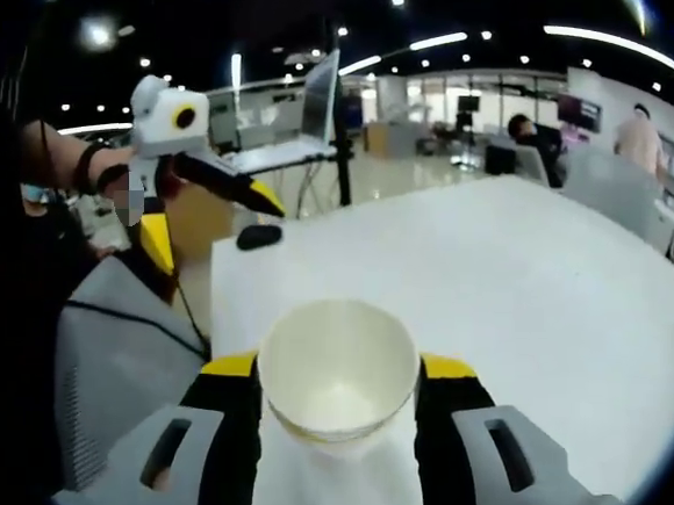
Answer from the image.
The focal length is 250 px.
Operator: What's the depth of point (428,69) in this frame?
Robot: 164.4 inches.
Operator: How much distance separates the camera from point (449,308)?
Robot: 11.6 inches.
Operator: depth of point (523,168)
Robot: 67.1 inches.
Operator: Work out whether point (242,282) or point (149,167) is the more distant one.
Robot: Point (242,282).
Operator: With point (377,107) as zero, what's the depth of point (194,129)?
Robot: -180.6 inches.
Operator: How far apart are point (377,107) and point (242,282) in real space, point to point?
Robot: 220.2 inches.
